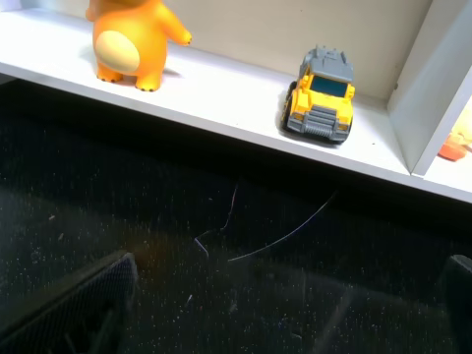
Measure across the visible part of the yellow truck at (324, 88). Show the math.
Actual size ≈ 7.9 cm
Opposite edges: (312, 135), (334, 50)
Size in the image = sqrt((334 - 312)^2 + (135 - 50)^2) = 88 px
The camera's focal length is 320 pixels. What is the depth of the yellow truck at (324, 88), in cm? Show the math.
Distance from the camera = focal length * actual size / size in the image = 320 * 7.9 / 88 = 28.7 cm
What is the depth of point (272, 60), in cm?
44.7
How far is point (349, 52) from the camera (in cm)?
42.5
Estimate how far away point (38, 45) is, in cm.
35.3
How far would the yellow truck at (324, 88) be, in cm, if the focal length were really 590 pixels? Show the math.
Distance from the camera = focal length * actual size / size in the image = 590 * 7.9 / 88 = 53.0 cm
